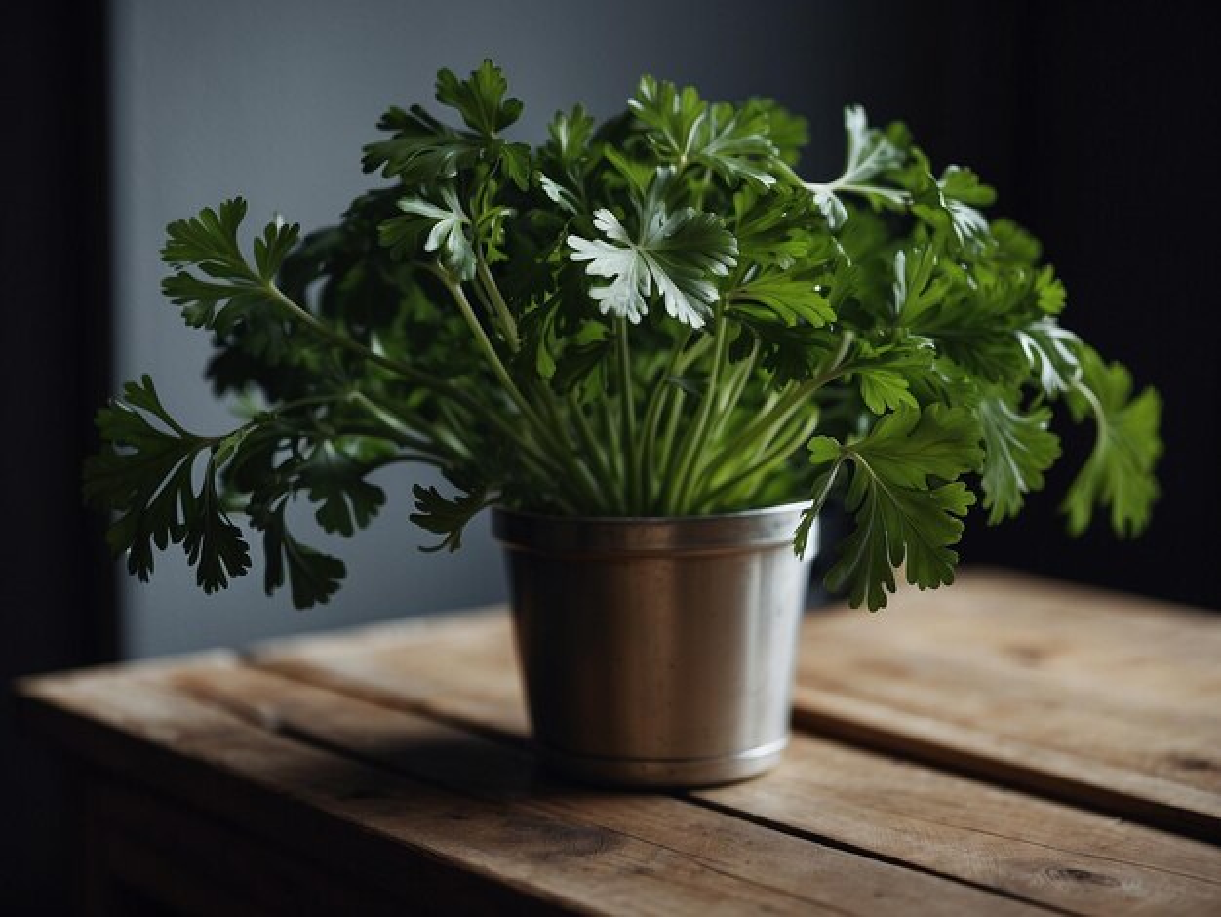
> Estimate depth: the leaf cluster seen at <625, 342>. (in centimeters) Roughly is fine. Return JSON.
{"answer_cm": 90}
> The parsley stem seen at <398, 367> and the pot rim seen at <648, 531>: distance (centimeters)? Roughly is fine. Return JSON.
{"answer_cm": 12}
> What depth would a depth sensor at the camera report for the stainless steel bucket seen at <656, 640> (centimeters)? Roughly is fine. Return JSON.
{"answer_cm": 92}
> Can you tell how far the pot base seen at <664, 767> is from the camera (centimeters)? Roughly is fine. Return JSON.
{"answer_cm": 93}
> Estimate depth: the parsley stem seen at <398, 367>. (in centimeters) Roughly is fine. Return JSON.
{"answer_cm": 92}
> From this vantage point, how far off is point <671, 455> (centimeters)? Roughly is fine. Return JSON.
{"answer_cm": 94}
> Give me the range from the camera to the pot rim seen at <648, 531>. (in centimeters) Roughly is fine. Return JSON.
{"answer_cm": 91}
